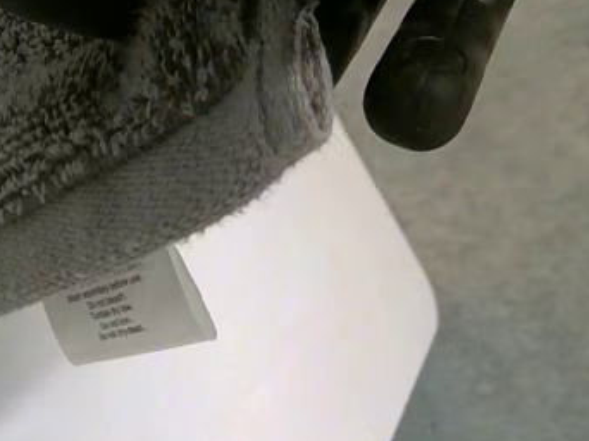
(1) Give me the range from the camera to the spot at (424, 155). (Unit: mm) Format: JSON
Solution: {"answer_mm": 734}
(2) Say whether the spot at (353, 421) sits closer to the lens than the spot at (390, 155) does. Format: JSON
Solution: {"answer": true}
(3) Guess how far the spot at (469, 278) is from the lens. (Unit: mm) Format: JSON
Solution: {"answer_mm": 769}
